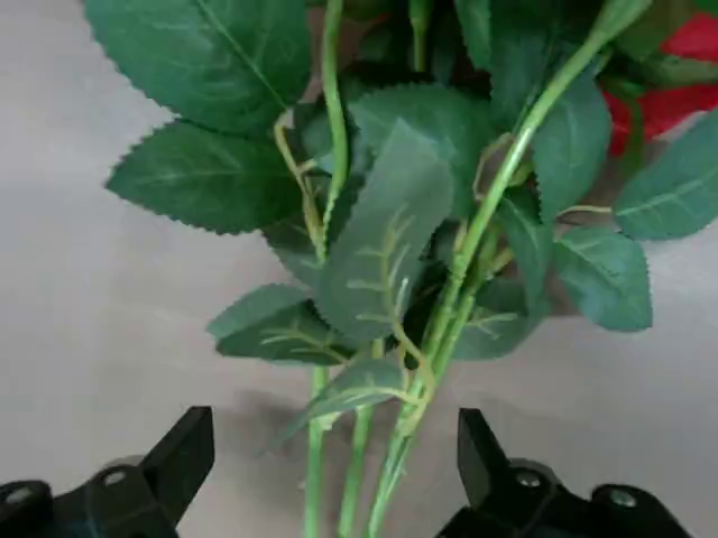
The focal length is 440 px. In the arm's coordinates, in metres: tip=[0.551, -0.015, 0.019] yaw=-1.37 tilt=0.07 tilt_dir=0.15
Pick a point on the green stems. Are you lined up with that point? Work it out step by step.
Green stems: at (357, 464)
Where the gripper would land: (337, 416)
Gap right in the image ≈ 0.007 m
Gap up in the image ≈ -0.026 m
Image right, in the arm's axes = (cos(yaw), sin(yaw)) = (cos(-1.37), sin(-1.37)) = (0.199, -0.980)
Image up, in the arm's axes = (-sin(yaw), cos(yaw)) = (0.980, 0.199)
Move = gap right * image right + gap up * image up = 0.007 * (0.199, -0.980) + (-0.026) * (0.980, 0.199) = (-0.024, -0.012) m
New position = tip + move = (0.551, -0.015) + (-0.024, -0.012) = (0.527, -0.027) m
Distance to move = sqrt((-0.024)^2 + (-0.012)^2) = 0.027 m
Lined up (within 0.02 m)? 0.027 >= 0.02, so no
